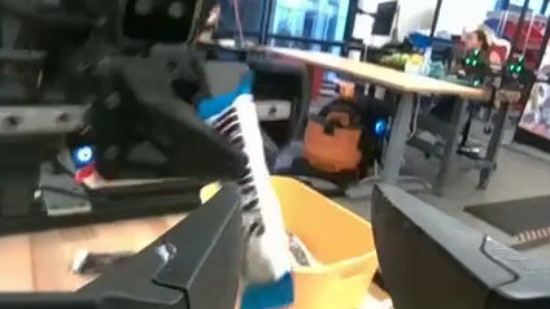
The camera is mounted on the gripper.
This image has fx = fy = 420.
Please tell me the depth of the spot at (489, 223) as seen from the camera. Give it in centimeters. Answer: 284.6 centimeters
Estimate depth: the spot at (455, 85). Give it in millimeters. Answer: 2998 millimeters
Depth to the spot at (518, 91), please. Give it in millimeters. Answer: 3264 millimeters
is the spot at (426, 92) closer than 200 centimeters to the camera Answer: No
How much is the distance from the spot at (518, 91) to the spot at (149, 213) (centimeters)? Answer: 343.8 centimeters
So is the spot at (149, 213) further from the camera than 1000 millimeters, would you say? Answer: No
